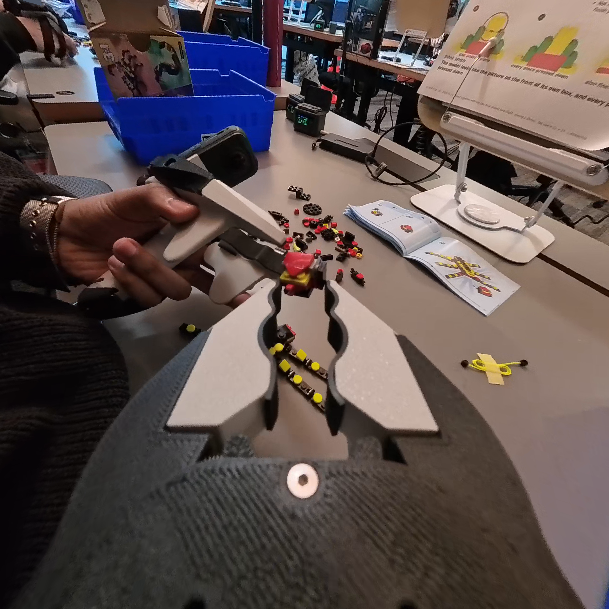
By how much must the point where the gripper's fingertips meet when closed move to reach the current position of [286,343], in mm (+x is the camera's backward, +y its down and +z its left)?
(-96, 52, 17)

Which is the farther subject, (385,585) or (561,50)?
(561,50)

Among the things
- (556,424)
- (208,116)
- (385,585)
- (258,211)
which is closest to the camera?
(385,585)

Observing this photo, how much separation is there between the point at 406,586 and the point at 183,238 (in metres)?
0.17

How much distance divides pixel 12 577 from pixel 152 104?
0.54 m

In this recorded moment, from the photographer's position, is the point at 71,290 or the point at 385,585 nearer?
the point at 385,585

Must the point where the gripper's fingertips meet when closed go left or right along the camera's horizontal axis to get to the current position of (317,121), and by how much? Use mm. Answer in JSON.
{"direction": "right", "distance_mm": 32}

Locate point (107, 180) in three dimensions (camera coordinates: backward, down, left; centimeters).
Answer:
(-42.6, -20.8, 32.8)

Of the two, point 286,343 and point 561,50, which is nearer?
point 286,343

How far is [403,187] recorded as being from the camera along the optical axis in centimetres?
53.7

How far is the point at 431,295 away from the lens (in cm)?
33.4

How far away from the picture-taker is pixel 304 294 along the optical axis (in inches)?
5.78

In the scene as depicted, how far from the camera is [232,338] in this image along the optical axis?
91 mm

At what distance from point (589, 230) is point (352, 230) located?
2786 mm

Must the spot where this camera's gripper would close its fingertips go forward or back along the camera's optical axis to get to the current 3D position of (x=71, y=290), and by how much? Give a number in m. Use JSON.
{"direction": "forward", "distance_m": 0.100}

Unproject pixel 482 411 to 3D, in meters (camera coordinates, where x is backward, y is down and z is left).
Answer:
(-0.239, 0.100, -0.166)

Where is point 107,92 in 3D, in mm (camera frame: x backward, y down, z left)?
(-515, -426, 397)

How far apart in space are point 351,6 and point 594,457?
2539 mm

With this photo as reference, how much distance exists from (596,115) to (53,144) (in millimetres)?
834

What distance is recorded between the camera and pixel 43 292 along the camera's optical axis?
0.23m

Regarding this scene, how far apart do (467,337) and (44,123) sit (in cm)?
89.8

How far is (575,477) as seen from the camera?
0.21 metres

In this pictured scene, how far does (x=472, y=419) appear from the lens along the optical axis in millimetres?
65

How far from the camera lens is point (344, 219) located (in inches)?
16.96

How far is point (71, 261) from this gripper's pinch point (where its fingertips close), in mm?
180

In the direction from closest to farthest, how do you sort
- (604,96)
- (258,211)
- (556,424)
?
(258,211), (556,424), (604,96)

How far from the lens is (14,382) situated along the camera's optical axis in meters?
0.14
